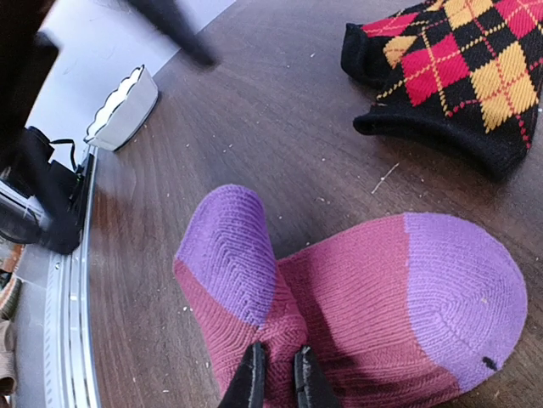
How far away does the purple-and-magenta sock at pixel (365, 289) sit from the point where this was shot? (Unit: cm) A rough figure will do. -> 9
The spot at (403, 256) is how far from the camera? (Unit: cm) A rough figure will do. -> 9
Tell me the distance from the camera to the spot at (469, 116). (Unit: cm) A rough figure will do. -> 10
